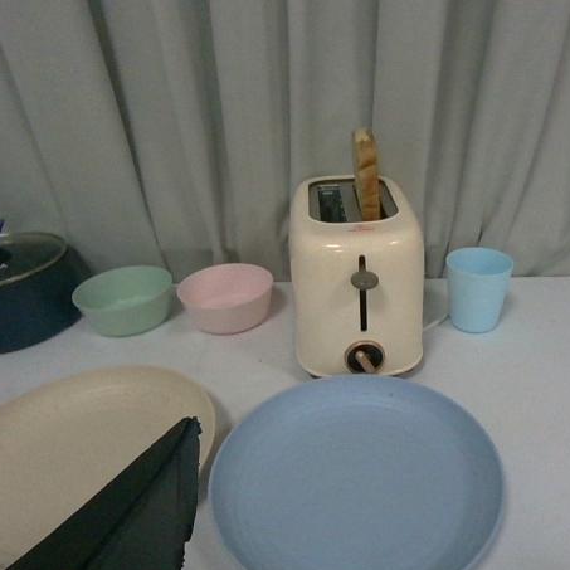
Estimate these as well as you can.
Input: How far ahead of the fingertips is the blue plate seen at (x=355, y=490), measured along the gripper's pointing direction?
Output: 19.8 centimeters
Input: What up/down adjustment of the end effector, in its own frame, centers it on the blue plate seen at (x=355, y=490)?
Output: down by 25.7 centimeters
